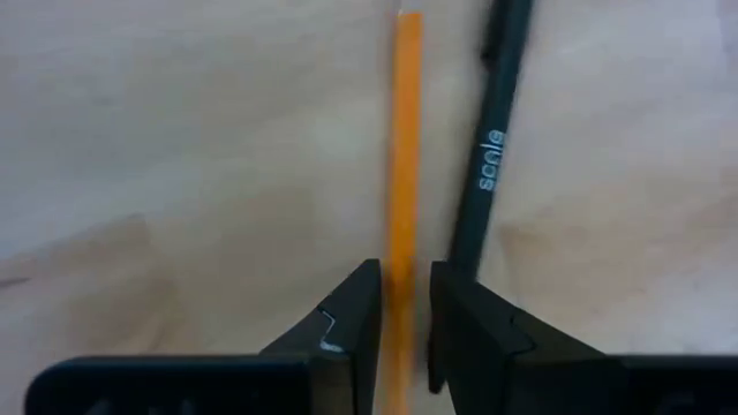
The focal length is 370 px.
Is the horizontal gap from the black pen at pixel (490, 150) to the right edge bigger than half the image width?
1: yes 2: no
2
If the black pen at pixel (490, 150) is the target, which direction of camera turn would correct the aim, left or right?
1: left 2: right
2
